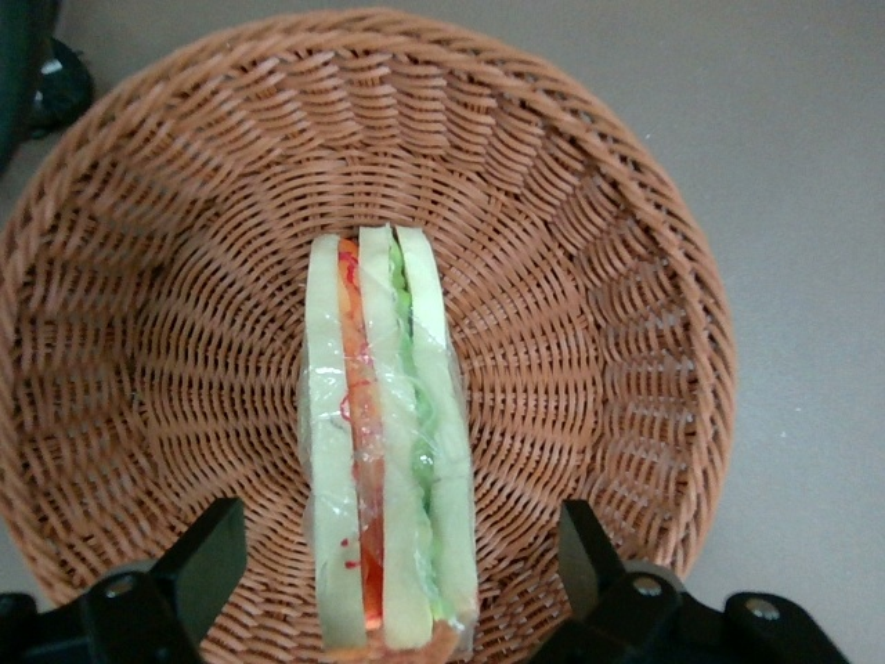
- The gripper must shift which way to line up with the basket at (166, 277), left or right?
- left
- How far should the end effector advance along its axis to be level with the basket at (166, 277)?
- 9.3 cm
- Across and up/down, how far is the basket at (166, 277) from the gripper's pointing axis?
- 11.5 cm to the left; 6.6 cm up
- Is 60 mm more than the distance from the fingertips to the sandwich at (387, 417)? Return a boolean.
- true
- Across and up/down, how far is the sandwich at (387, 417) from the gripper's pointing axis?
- 0.6 cm to the left; 2.7 cm up
